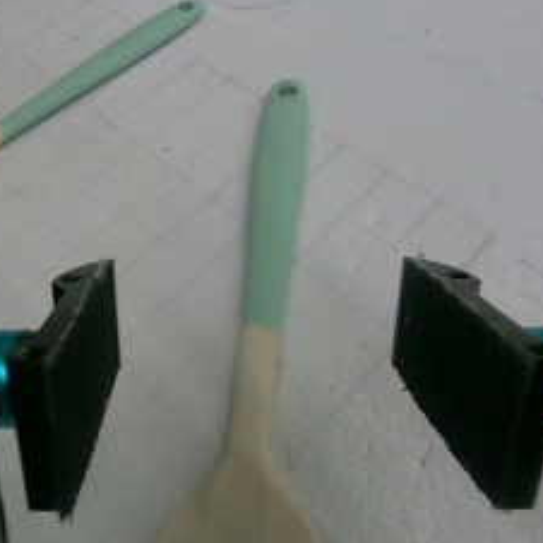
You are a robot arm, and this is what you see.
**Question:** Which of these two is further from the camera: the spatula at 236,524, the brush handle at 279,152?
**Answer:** The brush handle is the more distant one.

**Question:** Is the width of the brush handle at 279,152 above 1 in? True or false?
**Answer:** False.

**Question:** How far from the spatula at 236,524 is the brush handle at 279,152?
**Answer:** Straight line: 12.3 cm.

